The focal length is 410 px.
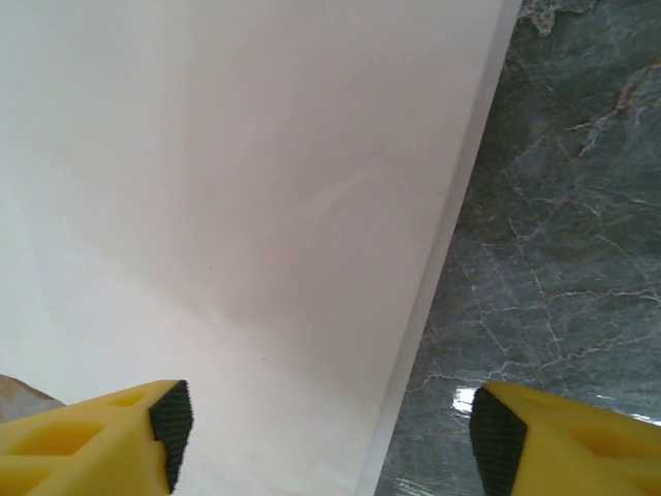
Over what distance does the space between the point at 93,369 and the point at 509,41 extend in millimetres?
203

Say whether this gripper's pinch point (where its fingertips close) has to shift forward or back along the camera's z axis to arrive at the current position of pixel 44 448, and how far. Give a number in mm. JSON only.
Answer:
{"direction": "back", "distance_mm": 25}

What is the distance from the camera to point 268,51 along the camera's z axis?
0.444 ft

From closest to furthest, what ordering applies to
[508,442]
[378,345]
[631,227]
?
[508,442]
[631,227]
[378,345]

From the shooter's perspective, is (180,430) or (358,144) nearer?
(180,430)

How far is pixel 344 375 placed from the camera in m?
0.164

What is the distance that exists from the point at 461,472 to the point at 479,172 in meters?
0.113

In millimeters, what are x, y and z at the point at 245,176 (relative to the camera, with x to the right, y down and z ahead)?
(-30, -27, 152)

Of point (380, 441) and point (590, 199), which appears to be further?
point (380, 441)

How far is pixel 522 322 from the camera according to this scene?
0.413 feet

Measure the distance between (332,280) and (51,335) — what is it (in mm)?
127

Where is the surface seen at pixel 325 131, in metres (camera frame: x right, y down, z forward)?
(0.000, -0.039, 0.137)

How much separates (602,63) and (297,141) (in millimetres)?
89

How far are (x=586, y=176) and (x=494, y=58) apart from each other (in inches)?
1.57

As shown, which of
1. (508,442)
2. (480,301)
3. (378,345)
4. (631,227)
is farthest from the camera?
(378,345)

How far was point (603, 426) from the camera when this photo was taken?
0.228 feet

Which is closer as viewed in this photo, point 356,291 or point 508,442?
point 508,442

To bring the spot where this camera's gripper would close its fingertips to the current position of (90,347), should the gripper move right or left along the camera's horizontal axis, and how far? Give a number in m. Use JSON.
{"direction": "left", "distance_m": 0.107}

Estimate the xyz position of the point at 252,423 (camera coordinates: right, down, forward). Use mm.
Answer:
(-33, 80, 186)

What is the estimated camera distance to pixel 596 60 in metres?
0.099

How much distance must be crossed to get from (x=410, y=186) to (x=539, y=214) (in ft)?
0.126

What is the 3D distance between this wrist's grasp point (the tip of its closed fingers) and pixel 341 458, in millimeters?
107

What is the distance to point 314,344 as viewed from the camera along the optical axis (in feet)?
0.536

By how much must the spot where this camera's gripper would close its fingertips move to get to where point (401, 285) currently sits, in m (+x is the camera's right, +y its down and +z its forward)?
(0.025, -0.022, 0.049)

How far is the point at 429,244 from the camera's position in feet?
0.438

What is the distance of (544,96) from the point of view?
4.17 inches

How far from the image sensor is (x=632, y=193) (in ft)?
0.337
